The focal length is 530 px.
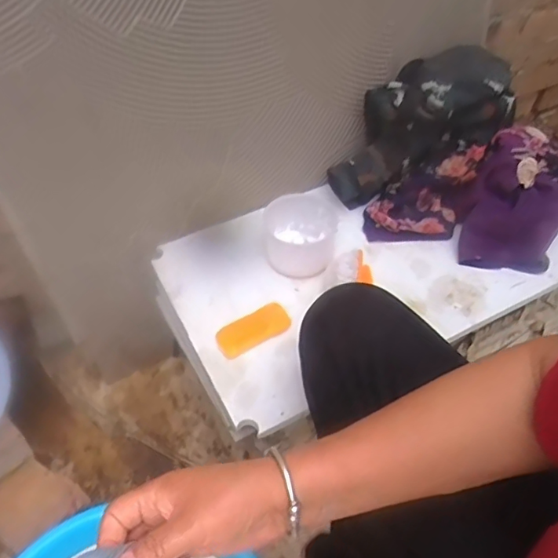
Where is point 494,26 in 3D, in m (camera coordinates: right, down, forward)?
(0.398, -0.467, 0.985)

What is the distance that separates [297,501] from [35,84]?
0.536 metres

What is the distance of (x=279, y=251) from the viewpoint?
0.742 metres

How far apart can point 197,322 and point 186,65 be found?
336 mm

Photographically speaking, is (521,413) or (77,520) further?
(77,520)

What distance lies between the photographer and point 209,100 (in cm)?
73.2

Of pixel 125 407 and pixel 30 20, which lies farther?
pixel 125 407

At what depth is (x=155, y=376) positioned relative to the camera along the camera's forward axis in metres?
0.921

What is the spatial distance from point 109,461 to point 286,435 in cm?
33.1

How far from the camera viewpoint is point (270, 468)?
36.4 cm

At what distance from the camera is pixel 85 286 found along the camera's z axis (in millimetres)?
761

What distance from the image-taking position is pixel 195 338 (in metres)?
0.696

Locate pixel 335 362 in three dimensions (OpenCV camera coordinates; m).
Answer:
(0.056, 0.083, 0.523)

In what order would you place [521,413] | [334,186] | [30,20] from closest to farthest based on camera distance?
1. [521,413]
2. [30,20]
3. [334,186]

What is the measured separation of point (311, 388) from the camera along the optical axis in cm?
55.7

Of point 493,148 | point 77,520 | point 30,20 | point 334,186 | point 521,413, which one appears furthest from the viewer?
point 334,186

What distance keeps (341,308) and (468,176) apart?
13.57 inches

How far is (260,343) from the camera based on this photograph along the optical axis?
0.690 m

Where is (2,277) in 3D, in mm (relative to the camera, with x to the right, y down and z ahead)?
(-450, -2, 855)

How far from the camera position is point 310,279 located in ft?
2.469

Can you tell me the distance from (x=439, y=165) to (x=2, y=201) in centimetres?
63.0

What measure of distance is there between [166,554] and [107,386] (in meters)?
0.636

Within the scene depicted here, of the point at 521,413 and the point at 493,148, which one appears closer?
the point at 521,413
